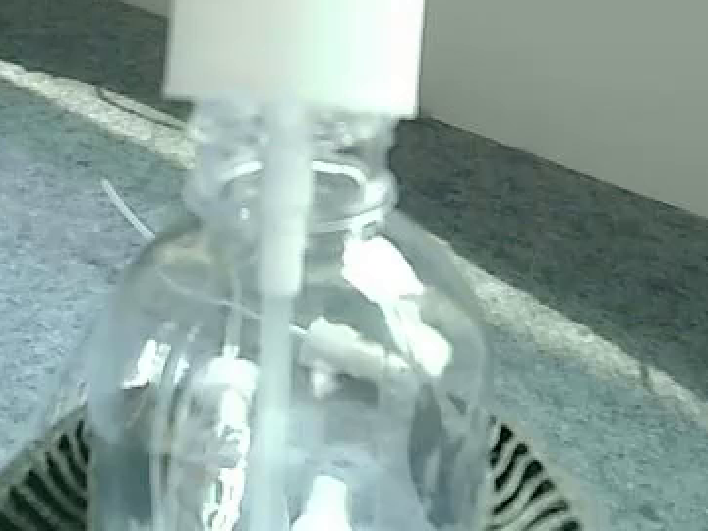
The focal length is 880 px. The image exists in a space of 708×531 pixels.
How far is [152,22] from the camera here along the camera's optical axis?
1.783 ft

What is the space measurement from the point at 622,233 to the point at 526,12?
11.6 cm

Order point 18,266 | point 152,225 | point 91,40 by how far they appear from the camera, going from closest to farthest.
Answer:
point 18,266 < point 152,225 < point 91,40

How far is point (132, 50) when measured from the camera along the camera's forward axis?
1.685 feet

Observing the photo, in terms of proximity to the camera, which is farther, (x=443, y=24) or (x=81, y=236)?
(x=443, y=24)

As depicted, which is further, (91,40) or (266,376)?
(91,40)

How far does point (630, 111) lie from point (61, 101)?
28.8 cm

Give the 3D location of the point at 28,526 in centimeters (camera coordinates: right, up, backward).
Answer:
(-3.5, -2.8, -9.6)

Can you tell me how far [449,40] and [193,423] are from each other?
392 mm

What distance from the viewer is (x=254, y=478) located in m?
0.101

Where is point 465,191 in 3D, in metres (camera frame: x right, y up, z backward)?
(0.054, 0.036, -0.434)

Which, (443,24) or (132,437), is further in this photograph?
(443,24)

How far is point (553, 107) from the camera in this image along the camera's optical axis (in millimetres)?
451

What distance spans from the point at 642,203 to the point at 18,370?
0.297 metres

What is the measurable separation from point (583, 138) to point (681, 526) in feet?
0.704

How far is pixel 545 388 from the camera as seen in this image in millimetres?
336

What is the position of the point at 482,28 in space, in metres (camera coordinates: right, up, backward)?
(0.065, 0.120, -0.450)

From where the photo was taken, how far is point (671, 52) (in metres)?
0.410

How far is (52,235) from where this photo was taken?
14.61 inches

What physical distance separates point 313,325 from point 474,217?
0.327 meters

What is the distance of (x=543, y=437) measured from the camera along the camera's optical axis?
317 mm

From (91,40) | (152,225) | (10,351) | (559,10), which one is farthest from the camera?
(91,40)

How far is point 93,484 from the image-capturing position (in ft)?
0.344
